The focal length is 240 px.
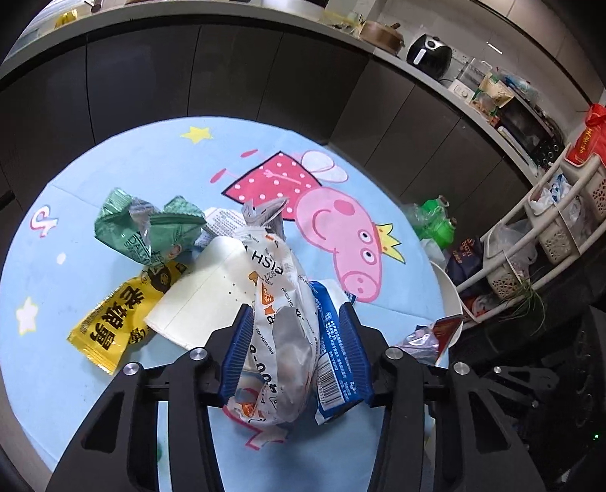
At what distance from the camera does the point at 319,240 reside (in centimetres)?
25.5

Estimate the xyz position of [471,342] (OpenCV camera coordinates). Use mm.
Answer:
(782, 432, 807)

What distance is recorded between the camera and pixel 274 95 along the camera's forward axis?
871 millimetres

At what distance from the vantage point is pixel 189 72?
0.525 meters

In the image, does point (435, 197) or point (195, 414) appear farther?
point (435, 197)

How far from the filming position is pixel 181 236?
119mm

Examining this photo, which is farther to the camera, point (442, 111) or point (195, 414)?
point (442, 111)

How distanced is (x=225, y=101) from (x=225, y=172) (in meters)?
0.678

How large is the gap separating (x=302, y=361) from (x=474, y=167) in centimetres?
133.3

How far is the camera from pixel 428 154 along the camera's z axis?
43.95 inches

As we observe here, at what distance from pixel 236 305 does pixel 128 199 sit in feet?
0.324

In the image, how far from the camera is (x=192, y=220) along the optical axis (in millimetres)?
115

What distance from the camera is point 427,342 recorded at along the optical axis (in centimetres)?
13.2

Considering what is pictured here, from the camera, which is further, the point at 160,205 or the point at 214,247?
the point at 160,205

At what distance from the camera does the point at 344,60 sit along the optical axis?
926 millimetres

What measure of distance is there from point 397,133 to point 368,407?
1389 millimetres

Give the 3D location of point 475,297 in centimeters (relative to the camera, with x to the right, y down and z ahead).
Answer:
(80.1, 22.9, 84.9)

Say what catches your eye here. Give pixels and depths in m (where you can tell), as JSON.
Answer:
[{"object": "blue snack packet", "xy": [334, 341], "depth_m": 0.132}, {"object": "white basket rack", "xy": [551, 226]}, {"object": "round blue cartoon tablecloth", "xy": [158, 158], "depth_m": 0.248}, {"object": "yellow packet", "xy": [120, 318], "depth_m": 0.124}, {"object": "white paper cup", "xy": [200, 299], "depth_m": 0.131}, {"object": "green wrapper", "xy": [147, 230], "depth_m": 0.111}]
